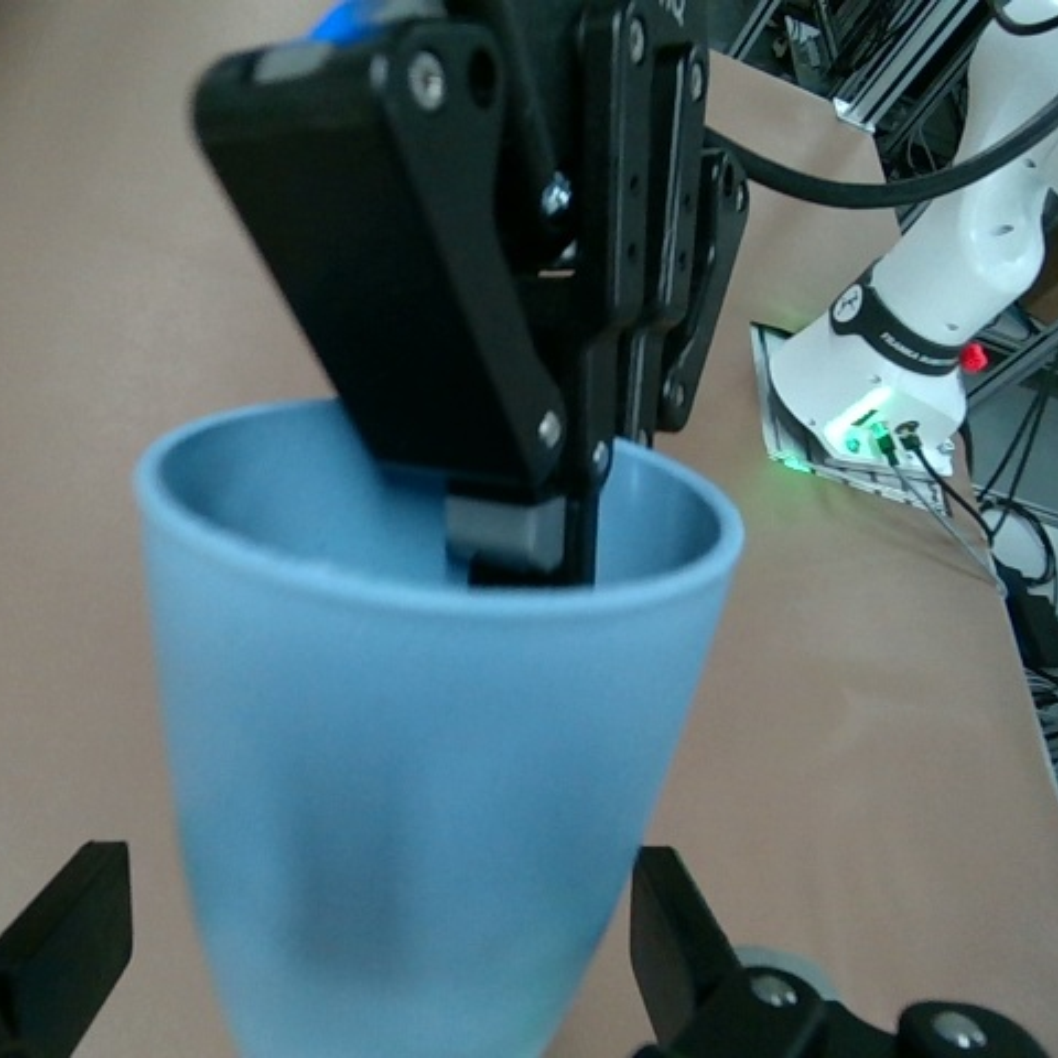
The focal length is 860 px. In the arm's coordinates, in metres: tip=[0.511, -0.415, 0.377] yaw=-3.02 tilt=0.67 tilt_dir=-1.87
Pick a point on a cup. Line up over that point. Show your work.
Cup: pixel (419, 761)
Where the gripper would land: (385, 861)
Error right in the image ~ -0.006 m (measured parallel to the ground, though from here the point appears right of the landing spot)
Error up in the image ~ 0.008 m
Image right, in the arm's axes = (cos(yaw), sin(yaw)) = (cos(-3.02), sin(-3.02)) = (-0.993, -0.121)
Image up, in the arm's axes = (-sin(yaw), cos(yaw)) = (0.121, -0.993)
Move = error right * image right + error up * image up = -0.006 * (-0.993, -0.121) + 0.008 * (0.121, -0.993) = (0.007, -0.007) m
Goal = tip + move = (0.511, -0.415) + (0.007, -0.007) = (0.518, -0.422) m
Length of the move = sqrt(0.007**2 + (-0.007)**2) = 0.010 m
Lined up before moving (within 0.02 m)? 0.010 < 0.02, so yes
